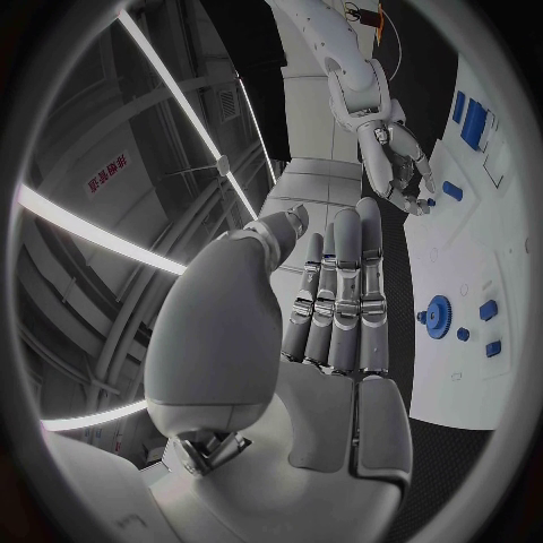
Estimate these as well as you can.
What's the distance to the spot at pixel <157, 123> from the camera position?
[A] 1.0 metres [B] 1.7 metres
B

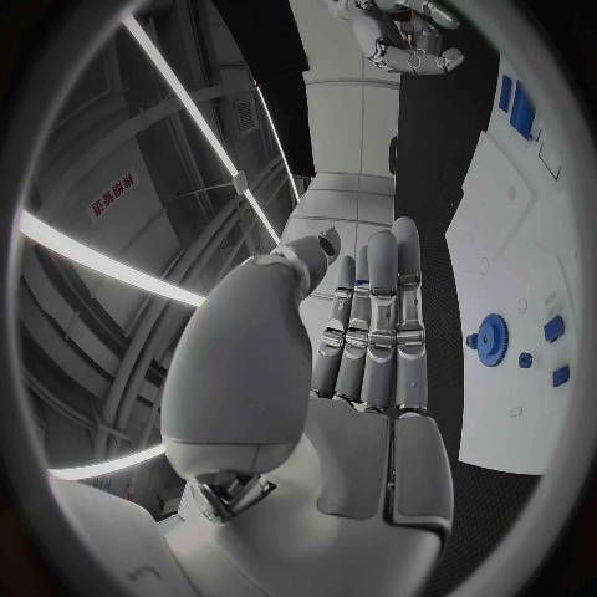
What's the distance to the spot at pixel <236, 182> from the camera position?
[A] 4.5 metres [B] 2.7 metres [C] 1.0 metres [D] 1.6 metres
D

